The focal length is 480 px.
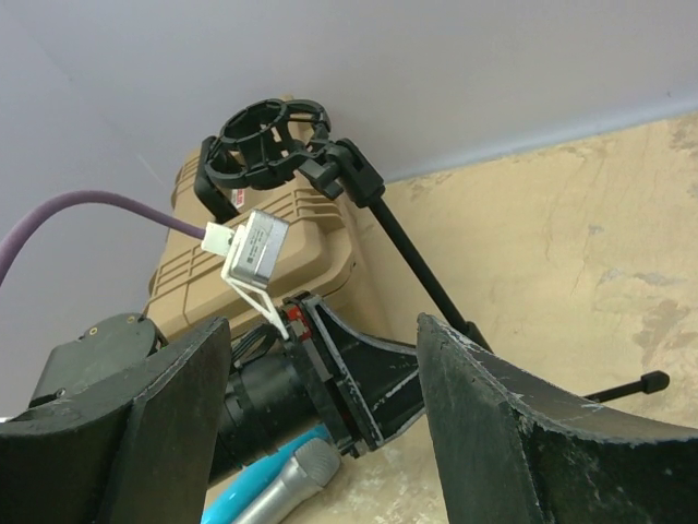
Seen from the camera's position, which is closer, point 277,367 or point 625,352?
point 277,367

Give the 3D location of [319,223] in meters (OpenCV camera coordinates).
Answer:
(-0.030, -0.037, 0.459)

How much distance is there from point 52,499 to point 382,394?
24.5 cm

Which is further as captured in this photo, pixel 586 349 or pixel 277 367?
pixel 586 349

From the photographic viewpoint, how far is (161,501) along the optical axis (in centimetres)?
8.9

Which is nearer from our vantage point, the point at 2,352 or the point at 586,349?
the point at 586,349

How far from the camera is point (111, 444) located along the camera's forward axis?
73mm

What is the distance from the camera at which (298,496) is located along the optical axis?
475mm

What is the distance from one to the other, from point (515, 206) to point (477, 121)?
16.7 centimetres

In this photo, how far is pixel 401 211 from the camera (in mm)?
756

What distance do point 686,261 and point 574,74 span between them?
0.982ft

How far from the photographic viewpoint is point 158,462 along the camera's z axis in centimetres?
8.7

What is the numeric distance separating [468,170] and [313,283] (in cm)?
41.8

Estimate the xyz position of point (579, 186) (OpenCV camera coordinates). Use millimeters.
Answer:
(291, -96, 614)

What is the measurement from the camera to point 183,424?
10.1 centimetres

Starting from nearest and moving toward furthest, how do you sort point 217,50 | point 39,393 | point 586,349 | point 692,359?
1. point 39,393
2. point 692,359
3. point 586,349
4. point 217,50

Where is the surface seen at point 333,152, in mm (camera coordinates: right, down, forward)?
(-10, -63, 273)

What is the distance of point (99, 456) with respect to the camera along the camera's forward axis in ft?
0.227

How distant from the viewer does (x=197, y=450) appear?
0.362 feet

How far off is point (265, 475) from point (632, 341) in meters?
0.391

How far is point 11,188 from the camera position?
0.764 meters

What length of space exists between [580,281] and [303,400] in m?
0.372

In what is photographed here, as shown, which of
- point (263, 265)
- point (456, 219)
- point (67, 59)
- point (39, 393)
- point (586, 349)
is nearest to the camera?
point (39, 393)
